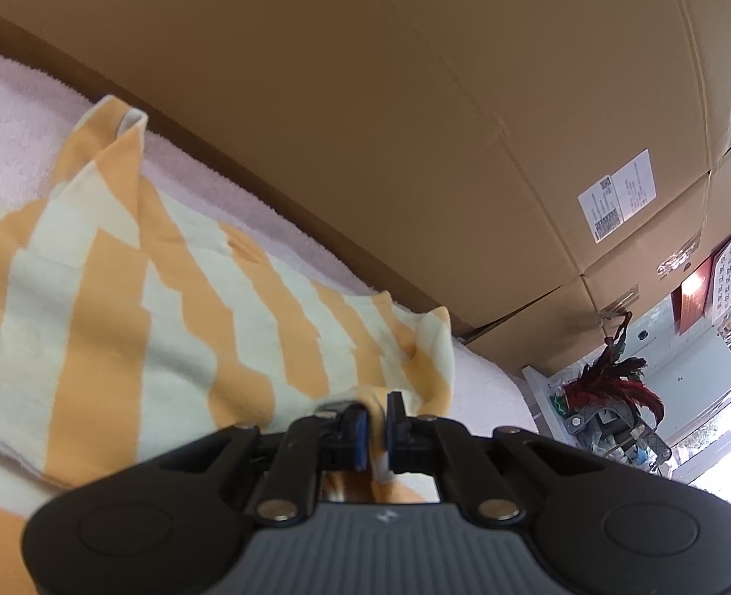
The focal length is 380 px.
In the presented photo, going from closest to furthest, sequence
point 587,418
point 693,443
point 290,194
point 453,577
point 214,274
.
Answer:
point 453,577, point 214,274, point 290,194, point 587,418, point 693,443

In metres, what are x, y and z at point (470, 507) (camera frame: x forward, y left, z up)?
(0.060, -0.019, -0.039)

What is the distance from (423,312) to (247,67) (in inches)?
11.30

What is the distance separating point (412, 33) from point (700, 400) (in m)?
1.170

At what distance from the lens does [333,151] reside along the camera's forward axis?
24.3 cm

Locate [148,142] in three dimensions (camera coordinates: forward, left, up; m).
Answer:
(0.187, 0.133, 0.094)

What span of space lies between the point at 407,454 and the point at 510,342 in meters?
0.413

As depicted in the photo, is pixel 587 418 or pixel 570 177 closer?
pixel 570 177

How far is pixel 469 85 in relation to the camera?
211mm

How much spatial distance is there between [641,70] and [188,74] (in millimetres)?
327

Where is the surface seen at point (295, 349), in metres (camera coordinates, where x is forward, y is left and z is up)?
(0.191, 0.036, -0.026)

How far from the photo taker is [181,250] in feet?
0.549

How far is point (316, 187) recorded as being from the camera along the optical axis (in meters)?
0.266

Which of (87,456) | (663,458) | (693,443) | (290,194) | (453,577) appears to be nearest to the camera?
(453,577)

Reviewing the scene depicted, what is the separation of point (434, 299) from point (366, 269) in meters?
0.086

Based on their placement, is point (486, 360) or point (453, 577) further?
point (486, 360)

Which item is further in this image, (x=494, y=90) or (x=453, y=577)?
(x=494, y=90)

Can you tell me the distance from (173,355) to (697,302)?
95.8 cm

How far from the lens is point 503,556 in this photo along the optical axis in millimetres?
47

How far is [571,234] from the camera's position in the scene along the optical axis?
324mm

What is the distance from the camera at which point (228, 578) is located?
0.141 feet

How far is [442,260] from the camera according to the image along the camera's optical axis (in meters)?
0.337

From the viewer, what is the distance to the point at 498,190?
28.0 cm
